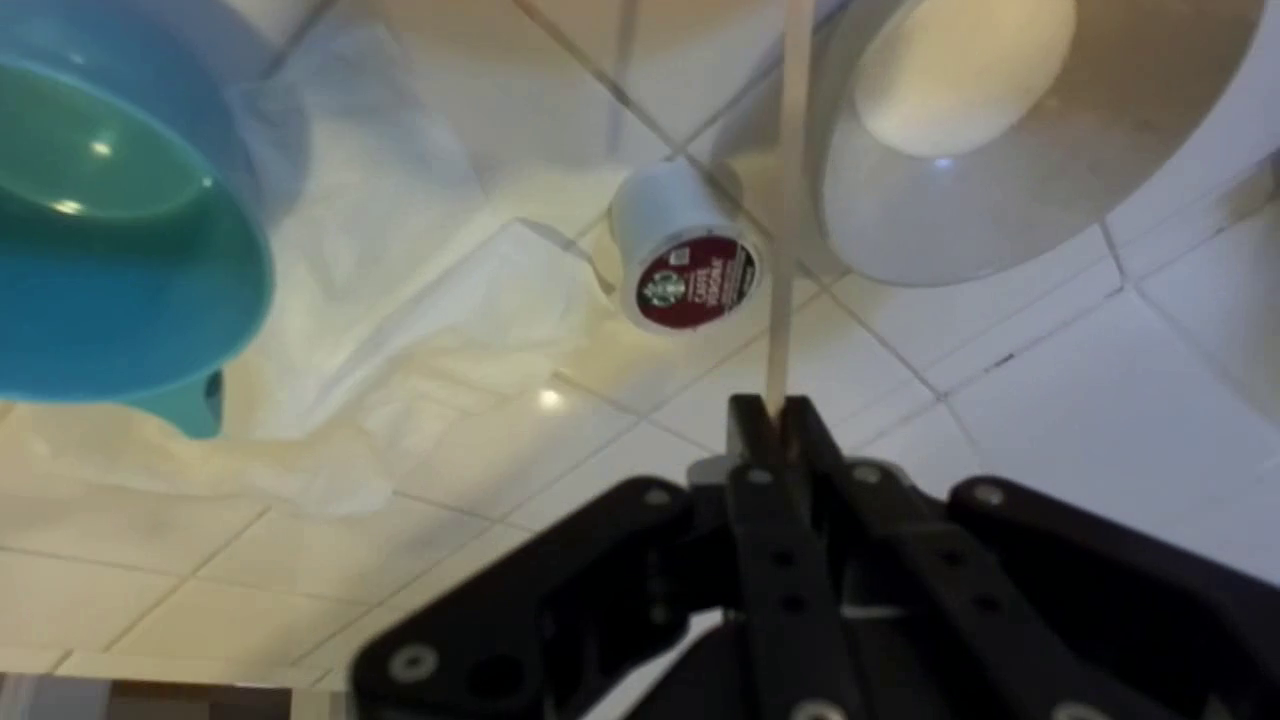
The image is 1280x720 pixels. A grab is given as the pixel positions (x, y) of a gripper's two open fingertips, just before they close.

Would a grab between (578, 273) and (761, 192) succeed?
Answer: Yes

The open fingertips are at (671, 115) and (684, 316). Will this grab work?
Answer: Yes

